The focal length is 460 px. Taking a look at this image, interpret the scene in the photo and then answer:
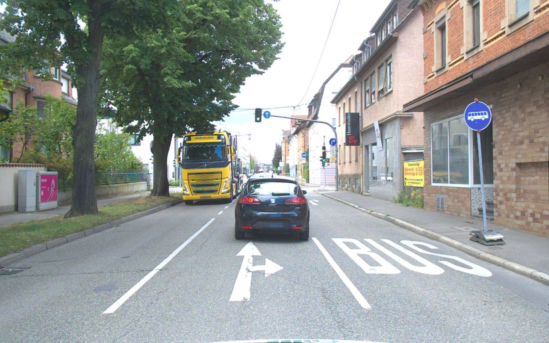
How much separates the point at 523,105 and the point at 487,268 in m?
4.98

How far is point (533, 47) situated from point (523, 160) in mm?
2889

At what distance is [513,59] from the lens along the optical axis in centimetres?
1006

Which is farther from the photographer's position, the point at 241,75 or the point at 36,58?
the point at 241,75

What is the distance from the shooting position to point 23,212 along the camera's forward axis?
18.0 meters

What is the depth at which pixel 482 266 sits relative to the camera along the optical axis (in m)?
8.04

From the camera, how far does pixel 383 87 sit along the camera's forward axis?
77.9 feet

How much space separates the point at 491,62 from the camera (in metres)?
11.0

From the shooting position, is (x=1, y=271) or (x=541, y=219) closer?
(x=1, y=271)

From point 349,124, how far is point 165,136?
11729 mm

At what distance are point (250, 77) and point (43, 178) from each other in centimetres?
1258

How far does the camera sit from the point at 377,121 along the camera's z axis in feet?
80.3

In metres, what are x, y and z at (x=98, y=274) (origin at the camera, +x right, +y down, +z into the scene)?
(-2.91, 1.62, 7.43)

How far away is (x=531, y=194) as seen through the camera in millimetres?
11026

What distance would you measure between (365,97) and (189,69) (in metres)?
10.8

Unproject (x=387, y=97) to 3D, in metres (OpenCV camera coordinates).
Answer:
(5.48, -3.44, 23.30)

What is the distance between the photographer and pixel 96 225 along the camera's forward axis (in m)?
13.3

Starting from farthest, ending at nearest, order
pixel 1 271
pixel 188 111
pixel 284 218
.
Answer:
pixel 188 111 → pixel 284 218 → pixel 1 271

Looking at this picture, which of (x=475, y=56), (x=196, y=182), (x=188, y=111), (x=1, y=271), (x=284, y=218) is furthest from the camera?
(x=188, y=111)

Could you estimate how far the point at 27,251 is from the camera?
365 inches

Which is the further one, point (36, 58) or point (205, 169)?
point (205, 169)

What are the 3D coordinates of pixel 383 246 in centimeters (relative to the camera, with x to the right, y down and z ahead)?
(229, 161, 1010)

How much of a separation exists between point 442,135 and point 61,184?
56.2 feet
